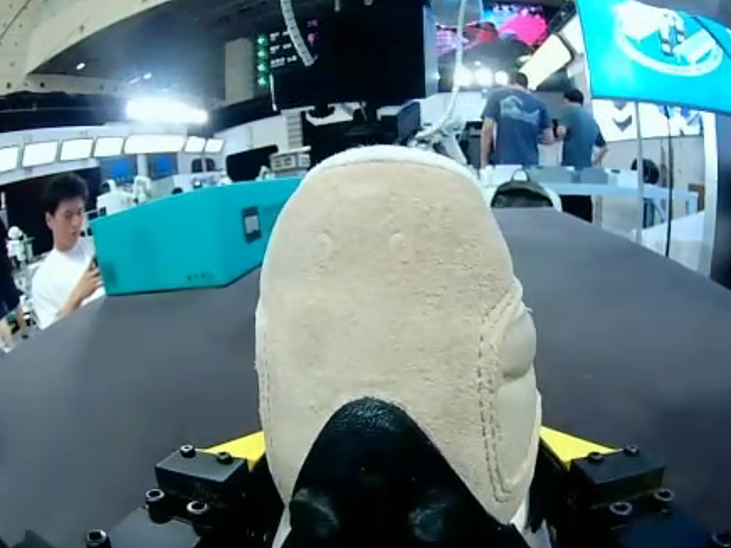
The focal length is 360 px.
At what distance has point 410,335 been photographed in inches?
2.96

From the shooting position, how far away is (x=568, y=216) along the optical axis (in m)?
0.794

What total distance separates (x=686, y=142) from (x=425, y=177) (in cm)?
364.9

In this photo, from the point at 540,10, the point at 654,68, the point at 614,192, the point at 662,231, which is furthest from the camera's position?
the point at 540,10

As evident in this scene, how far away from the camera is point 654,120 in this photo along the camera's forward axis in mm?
2438

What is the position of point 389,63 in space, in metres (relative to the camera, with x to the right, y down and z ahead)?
(0.010, -0.125, 0.184)

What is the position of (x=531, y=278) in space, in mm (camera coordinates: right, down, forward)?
(185, 3, 366)

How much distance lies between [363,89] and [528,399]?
0.190 m

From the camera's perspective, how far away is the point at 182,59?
4951 millimetres

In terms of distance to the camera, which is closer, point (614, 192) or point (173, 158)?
point (614, 192)

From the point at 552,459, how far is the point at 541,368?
13.1cm

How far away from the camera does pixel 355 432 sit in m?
0.067

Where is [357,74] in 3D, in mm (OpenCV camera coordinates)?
(-8, -120, 191)

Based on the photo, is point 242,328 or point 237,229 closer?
point 242,328

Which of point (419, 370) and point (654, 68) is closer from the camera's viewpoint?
point (419, 370)

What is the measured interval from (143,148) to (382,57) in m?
6.482

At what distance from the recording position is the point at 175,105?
214.22 inches

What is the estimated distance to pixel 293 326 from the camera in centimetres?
8.2

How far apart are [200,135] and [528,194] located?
665.7cm

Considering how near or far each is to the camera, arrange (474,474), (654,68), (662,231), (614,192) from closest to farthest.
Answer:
(474,474) → (654,68) → (662,231) → (614,192)

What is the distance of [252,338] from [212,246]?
0.731 ft

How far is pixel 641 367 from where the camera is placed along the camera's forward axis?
0.172 meters

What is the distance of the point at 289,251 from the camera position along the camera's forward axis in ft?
0.279
